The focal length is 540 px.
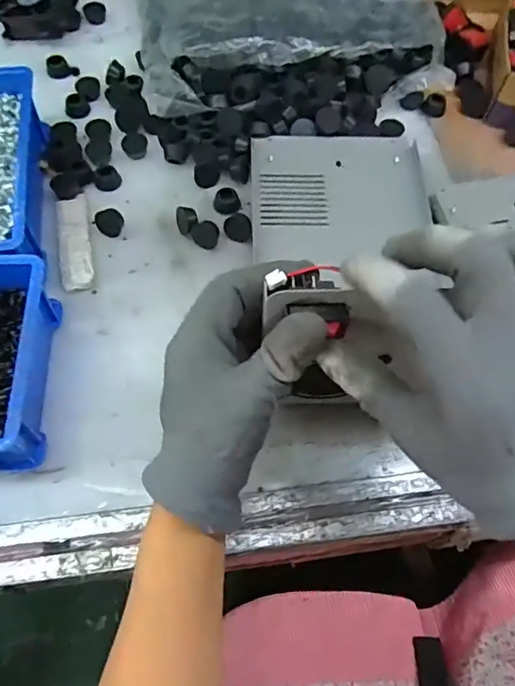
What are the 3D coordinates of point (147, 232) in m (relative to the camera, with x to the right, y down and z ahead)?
(-0.098, -0.099, 0.485)

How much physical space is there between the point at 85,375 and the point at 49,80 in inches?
13.10

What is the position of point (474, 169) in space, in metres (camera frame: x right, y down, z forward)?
(0.211, -0.169, 0.527)

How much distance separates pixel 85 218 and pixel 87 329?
111mm

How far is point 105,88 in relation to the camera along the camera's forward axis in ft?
1.82

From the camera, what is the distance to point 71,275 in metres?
0.45

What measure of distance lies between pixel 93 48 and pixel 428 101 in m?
0.36

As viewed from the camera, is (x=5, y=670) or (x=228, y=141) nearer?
(x=228, y=141)

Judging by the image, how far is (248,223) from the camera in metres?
0.47

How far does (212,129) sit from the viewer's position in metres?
0.52

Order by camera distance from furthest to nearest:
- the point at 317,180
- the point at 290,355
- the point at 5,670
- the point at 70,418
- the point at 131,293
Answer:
the point at 5,670, the point at 317,180, the point at 131,293, the point at 70,418, the point at 290,355

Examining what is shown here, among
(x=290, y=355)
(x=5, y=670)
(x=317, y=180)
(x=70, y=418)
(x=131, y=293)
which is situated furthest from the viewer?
(x=5, y=670)

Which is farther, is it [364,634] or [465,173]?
[465,173]

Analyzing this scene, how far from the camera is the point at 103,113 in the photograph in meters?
0.54

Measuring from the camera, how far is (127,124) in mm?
529

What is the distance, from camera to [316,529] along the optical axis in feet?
1.23

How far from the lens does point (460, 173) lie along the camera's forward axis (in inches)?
20.75

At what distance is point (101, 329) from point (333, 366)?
0.25 metres

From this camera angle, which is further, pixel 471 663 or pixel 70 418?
pixel 471 663

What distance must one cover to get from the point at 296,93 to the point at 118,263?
9.35 inches

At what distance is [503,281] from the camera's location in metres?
0.21

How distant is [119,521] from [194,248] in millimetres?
238

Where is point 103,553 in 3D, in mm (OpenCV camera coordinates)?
(-106, 145, 364)
